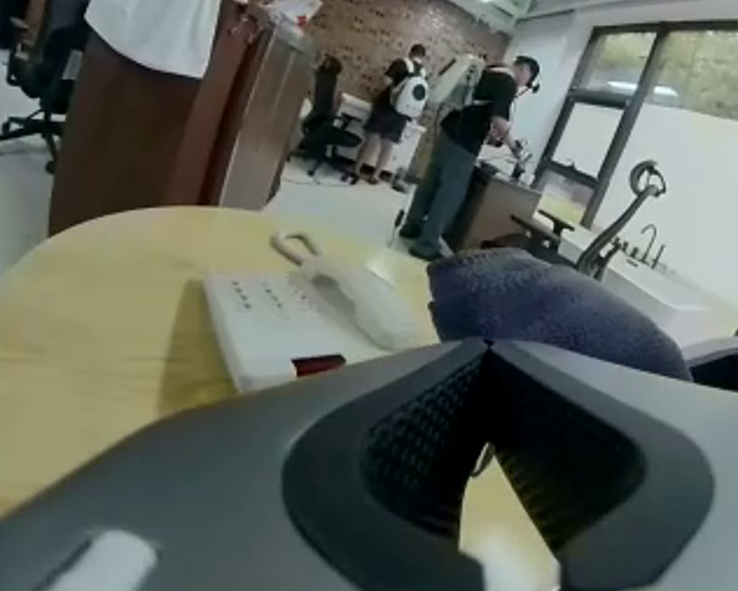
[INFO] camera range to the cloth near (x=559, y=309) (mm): 110
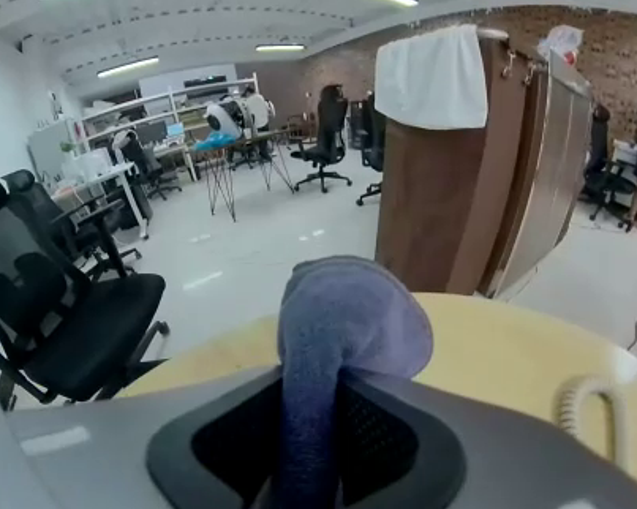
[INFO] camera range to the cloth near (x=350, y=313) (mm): 100
